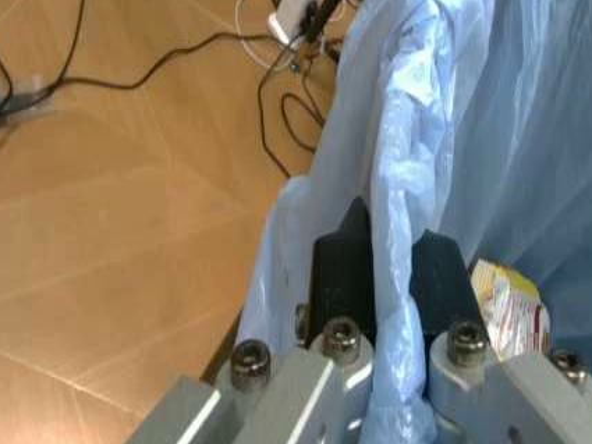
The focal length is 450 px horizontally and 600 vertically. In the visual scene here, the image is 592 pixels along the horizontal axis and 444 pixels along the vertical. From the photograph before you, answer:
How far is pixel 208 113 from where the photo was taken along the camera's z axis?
42.72 inches

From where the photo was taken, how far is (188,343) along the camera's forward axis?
858 millimetres

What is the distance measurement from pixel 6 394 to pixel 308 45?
2.846ft

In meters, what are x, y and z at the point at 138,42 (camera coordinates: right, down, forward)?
(-0.364, -0.315, 1.091)

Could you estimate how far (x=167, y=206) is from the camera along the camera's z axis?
3.120ft

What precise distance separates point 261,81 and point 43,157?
0.521 meters

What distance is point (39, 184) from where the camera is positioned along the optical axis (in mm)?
870

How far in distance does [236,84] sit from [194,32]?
146 mm

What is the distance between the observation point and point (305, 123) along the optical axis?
1.199 m

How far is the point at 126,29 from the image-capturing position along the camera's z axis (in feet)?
3.583

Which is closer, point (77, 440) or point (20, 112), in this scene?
point (77, 440)

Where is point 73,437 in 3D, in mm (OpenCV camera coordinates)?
(-342, 251, 729)

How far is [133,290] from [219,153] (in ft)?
1.031

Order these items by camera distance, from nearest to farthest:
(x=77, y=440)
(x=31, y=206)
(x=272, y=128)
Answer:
(x=77, y=440), (x=31, y=206), (x=272, y=128)

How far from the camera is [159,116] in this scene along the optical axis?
1.031 metres

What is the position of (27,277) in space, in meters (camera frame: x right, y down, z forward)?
(-0.448, 0.070, 0.800)

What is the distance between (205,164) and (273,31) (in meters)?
0.422

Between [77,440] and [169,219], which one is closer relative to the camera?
[77,440]

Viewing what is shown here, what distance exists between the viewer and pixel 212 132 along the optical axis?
1068mm

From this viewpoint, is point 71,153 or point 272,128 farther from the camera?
point 272,128

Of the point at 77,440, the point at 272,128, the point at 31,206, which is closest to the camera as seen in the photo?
the point at 77,440

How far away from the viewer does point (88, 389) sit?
2.505ft

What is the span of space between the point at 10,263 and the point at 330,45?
922mm
